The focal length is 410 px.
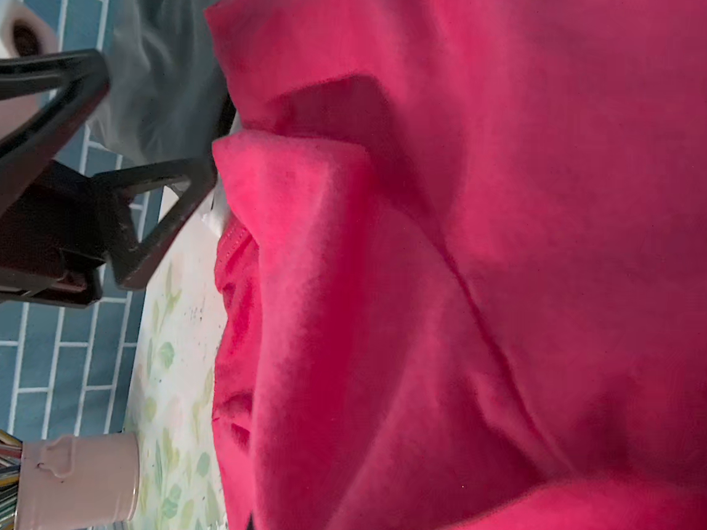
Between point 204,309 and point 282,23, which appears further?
point 204,309

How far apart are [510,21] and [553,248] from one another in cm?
6.1

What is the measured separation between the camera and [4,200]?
4.66 inches

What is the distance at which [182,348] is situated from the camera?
0.36 metres

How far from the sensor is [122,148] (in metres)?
0.34

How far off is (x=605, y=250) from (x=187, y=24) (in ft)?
1.05

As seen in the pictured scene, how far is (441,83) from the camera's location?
14.4cm

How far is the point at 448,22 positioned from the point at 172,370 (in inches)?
13.82

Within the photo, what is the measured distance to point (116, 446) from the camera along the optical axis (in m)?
0.43

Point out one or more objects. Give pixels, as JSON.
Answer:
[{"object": "pink cloth", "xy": [479, 293]}]

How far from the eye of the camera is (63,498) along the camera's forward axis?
0.37 metres

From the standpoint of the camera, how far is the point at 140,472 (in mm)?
425

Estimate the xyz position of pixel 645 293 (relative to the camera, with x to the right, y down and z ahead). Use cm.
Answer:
(6.3, 0.6, 10.5)

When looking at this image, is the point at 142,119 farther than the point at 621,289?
Yes

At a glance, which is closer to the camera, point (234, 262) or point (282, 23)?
point (282, 23)

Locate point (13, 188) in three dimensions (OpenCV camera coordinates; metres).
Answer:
(-0.113, -0.024, 0.120)

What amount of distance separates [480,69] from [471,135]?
0.02m

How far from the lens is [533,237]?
0.384 ft
